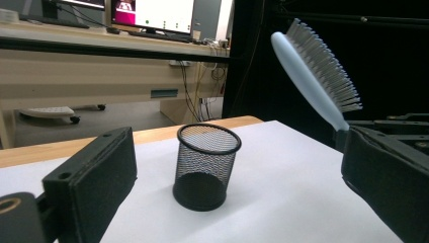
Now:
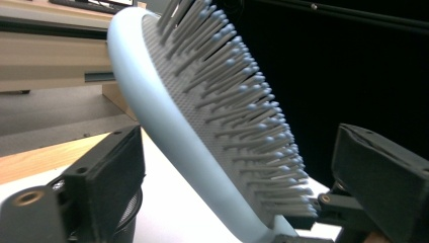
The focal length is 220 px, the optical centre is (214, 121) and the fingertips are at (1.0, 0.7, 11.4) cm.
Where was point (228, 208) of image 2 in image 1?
[321, 99]
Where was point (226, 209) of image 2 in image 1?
[320, 99]
